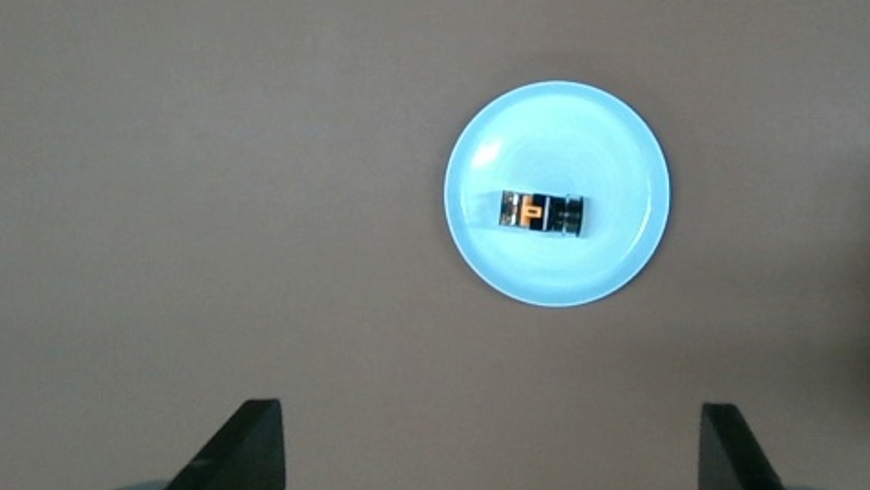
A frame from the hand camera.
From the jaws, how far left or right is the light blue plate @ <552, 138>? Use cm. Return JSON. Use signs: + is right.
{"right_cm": 2.4}

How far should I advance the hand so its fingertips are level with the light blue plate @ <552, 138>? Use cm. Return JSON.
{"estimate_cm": 44.3}

